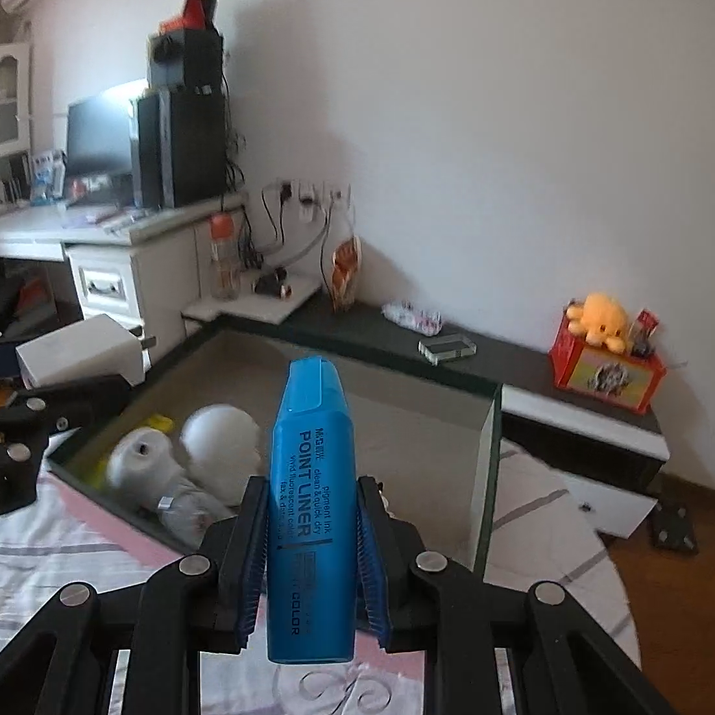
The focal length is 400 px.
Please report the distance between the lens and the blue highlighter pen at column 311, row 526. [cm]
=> 9.3
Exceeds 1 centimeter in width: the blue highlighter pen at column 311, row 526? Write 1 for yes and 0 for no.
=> 1
